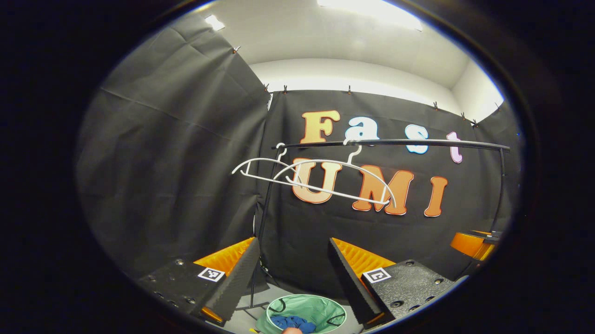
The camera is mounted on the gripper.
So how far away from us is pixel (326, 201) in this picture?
I'd say 913 mm.

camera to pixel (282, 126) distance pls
I'd estimate 1140 mm.

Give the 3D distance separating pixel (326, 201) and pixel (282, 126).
I get 725 mm.

